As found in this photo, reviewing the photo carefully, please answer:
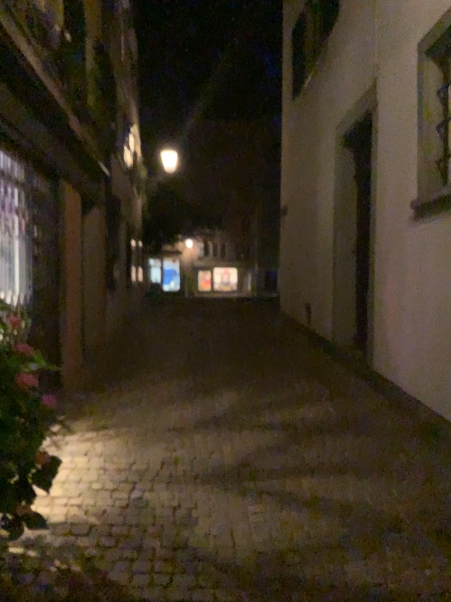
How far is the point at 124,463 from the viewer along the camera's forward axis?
10.6 feet

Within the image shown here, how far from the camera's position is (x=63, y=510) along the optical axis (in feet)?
8.69

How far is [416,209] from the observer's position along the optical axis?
13.9 ft

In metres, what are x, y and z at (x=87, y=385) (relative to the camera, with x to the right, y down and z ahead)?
(-1.35, 0.90, 4.98)

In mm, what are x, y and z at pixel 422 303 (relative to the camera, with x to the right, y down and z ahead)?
(1644, 74, 4203)

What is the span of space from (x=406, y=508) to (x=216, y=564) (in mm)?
1105

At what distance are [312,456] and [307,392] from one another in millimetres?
1420

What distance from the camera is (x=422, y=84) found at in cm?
416

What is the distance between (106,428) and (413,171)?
3.22m

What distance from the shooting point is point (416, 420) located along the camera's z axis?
394 cm

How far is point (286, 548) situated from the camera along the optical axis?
237cm

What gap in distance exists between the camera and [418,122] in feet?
13.6

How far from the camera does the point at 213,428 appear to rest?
12.8ft

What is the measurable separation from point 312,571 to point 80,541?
1.08 metres

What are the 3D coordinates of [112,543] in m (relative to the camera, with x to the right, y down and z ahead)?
(-0.53, 1.17, 2.38)

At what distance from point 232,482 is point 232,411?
4.17ft

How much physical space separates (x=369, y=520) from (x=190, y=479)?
3.44 ft

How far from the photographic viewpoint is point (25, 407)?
6.70 ft
